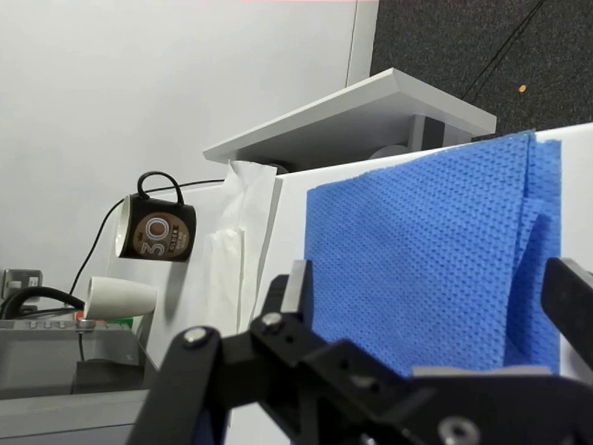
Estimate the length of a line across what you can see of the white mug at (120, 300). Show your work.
Real size ≈ 6.3 cm
Edges: (119, 317), (123, 279)
Apparent size = √((123 - 119)² + (317 - 279)²) = 38 px
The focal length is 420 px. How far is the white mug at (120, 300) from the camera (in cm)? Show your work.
Distance from the camera = focal length × real size / apparent size = 420 × 6.3 / 38 = 69.6 cm
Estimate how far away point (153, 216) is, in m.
0.574
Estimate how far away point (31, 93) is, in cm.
120.5
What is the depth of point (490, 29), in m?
1.383
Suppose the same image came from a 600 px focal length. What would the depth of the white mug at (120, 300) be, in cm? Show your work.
Distance from the camera = focal length × real size / apparent size = 600 × 6.3 / 38 = 99.5 cm
